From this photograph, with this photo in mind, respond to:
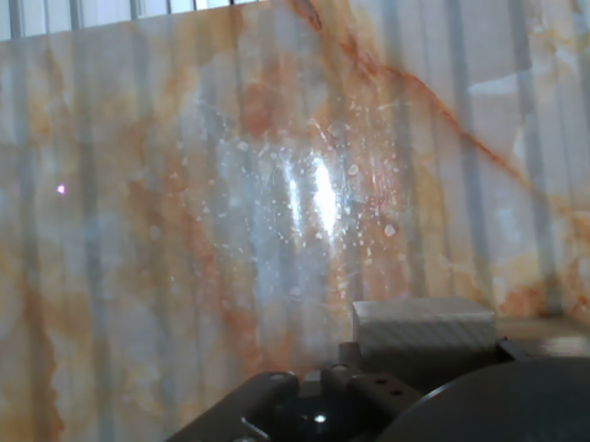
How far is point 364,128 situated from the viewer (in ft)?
1.30

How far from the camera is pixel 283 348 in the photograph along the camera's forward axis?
15.41 inches

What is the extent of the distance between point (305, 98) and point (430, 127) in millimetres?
92

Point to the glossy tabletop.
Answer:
[176, 184]

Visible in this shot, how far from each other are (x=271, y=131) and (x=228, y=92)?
0.140ft

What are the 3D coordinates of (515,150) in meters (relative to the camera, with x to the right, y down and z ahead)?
(0.157, -0.050, 0.387)

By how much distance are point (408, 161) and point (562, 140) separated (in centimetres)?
11.0

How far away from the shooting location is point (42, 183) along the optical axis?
414 mm

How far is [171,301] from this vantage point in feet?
1.31

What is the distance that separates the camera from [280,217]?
398 mm

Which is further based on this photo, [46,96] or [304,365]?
[46,96]

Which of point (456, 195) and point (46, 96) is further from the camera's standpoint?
point (46, 96)

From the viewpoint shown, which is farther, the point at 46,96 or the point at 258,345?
the point at 46,96

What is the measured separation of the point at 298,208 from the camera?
397 millimetres

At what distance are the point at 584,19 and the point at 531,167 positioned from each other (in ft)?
0.38

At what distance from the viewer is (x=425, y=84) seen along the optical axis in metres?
0.40

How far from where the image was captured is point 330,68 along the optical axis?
1.319 ft

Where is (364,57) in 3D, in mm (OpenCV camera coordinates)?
(50, -119, 400)
